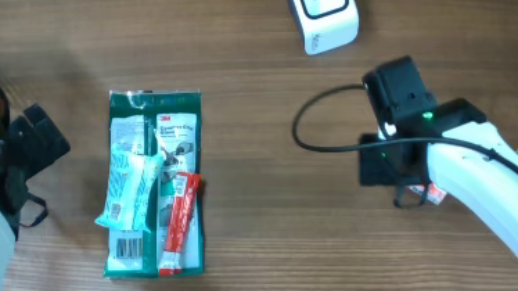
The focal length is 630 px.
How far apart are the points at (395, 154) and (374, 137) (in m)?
0.16
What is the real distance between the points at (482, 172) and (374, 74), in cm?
21.2
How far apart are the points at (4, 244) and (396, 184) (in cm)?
46.9
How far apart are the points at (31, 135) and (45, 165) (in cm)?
3.9
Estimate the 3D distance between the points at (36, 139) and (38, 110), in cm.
4.0
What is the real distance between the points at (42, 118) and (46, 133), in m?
0.02
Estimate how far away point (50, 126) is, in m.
0.76
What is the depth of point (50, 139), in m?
0.76
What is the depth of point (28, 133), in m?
0.73
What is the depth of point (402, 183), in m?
0.80
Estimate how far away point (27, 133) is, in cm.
73.2
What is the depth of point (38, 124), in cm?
75.8
